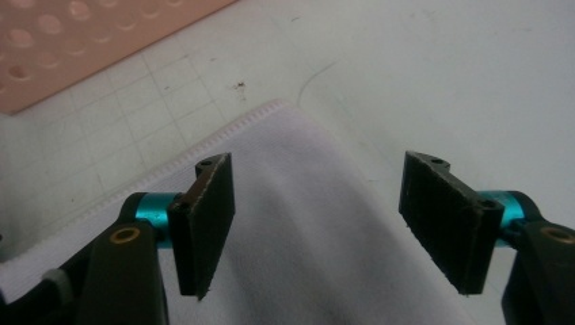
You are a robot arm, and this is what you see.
What's nearer the camera in this picture, the cloth at (299,224) or point (210,199)? Answer: Point (210,199).
Please tell me the depth of point (388,220) as seen from the camera. Use centimetres. Answer: About 13.1cm.
distance camera point (327,198)
Use centimetres. Answer: About 13.7cm.
What's the distance to point (190,207) from the camera position? Use centimetres. Answer: About 7.0cm.
